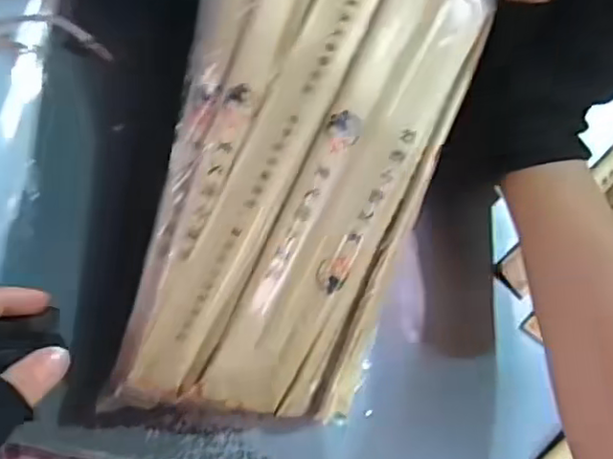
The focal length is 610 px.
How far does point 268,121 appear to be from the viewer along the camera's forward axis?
32.1 centimetres

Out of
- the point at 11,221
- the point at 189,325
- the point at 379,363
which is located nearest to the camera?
the point at 189,325

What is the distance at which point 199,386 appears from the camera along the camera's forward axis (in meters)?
0.329

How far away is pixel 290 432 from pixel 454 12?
10.25 inches

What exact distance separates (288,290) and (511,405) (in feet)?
0.619

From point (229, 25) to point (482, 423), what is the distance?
0.984ft

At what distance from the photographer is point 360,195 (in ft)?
1.097

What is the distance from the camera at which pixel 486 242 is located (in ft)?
1.420

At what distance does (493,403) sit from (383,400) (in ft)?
0.236

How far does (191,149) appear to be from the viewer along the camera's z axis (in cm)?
32.5

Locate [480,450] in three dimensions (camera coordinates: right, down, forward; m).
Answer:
(0.115, 0.149, 0.415)

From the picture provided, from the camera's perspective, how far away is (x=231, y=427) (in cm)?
37.7

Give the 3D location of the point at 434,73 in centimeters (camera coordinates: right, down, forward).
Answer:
(6.6, -8.2, 34.1)

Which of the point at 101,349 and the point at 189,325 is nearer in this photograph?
the point at 189,325

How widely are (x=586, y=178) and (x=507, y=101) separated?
0.064 meters

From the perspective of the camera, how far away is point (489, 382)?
1.383ft

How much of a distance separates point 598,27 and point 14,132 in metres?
0.330

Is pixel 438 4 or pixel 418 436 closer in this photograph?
pixel 438 4

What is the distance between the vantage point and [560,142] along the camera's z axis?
387mm

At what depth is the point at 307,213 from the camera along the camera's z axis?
0.329 metres

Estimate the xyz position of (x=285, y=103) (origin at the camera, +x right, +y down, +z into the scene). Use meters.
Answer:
(-0.012, -0.065, 0.322)

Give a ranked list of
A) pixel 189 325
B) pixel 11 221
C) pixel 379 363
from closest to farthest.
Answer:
pixel 189 325, pixel 11 221, pixel 379 363

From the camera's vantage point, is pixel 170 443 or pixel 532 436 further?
pixel 532 436
